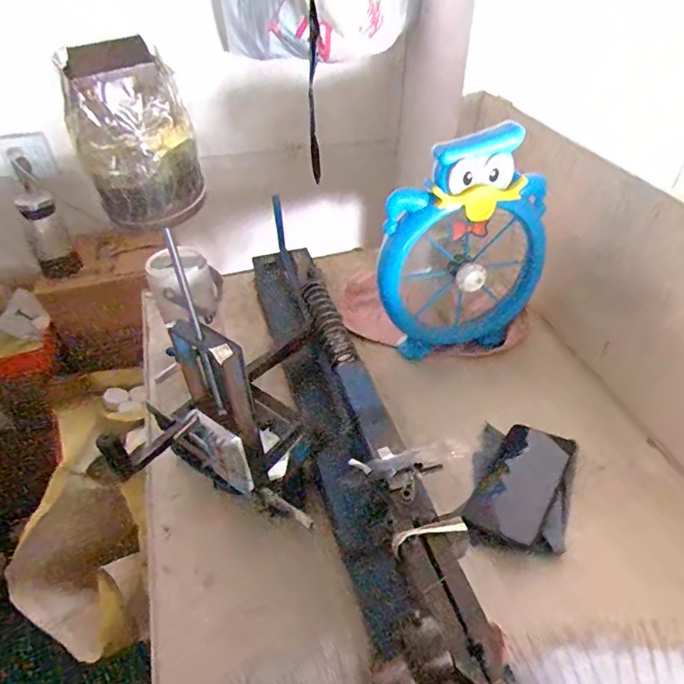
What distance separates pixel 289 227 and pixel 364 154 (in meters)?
0.280

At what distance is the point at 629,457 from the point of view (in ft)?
2.081

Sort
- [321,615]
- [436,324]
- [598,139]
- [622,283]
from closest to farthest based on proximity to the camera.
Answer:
[321,615] < [622,283] < [436,324] < [598,139]

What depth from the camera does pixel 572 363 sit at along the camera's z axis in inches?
28.21

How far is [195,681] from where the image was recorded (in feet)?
1.529

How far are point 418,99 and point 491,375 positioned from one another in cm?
74.5

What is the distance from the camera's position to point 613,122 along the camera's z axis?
1.418 metres

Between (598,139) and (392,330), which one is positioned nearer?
(392,330)

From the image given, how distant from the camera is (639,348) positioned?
648mm

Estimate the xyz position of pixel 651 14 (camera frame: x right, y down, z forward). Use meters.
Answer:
(0.748, -0.791, 1.225)

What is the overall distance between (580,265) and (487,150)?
0.225 meters

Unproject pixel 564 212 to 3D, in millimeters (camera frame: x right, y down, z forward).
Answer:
(306, -178, 698)

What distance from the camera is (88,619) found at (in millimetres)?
586

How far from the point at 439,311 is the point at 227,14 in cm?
62.8

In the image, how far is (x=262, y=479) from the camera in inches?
19.94

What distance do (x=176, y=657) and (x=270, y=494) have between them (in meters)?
0.171

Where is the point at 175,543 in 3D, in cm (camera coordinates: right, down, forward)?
(-18.0, 21.8, 54.7)

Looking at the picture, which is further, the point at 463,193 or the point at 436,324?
the point at 436,324

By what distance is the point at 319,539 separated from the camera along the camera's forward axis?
546 millimetres

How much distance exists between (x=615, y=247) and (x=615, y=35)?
0.906 meters

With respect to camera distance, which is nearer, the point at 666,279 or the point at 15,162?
the point at 666,279

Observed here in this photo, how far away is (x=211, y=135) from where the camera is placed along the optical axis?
120.0cm

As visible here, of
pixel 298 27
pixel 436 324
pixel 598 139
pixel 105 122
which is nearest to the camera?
pixel 105 122
